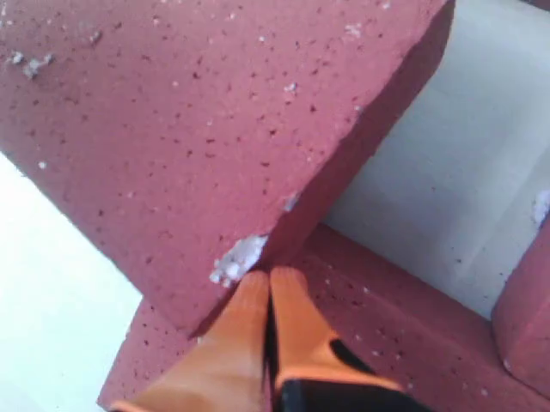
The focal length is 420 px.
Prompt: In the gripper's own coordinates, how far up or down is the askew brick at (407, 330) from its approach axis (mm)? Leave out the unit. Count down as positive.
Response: +27

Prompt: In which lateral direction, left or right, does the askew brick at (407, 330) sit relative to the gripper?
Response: right

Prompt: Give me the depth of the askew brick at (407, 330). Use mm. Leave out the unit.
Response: 150

